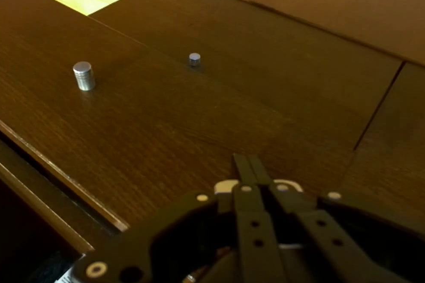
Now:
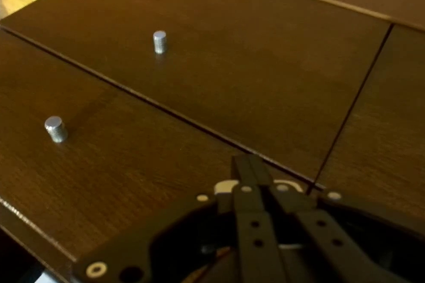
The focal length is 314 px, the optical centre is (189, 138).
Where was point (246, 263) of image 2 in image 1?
on the gripper
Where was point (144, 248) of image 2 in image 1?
on the gripper
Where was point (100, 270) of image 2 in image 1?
on the gripper
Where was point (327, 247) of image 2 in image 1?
on the gripper
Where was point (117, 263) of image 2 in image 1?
on the gripper
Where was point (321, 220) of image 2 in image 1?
on the gripper
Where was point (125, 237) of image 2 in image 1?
on the gripper
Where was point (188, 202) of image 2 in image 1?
on the gripper
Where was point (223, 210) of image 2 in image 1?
on the gripper
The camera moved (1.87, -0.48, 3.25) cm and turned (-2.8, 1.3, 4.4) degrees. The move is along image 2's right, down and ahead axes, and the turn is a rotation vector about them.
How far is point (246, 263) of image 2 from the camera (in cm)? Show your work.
Match in image 1: it moves with the camera, so can't triangulate
Estimated depth ≈ 7.9 cm
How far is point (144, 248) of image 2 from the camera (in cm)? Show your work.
Match in image 1: it moves with the camera, so can't triangulate
Estimated depth ≈ 9.3 cm
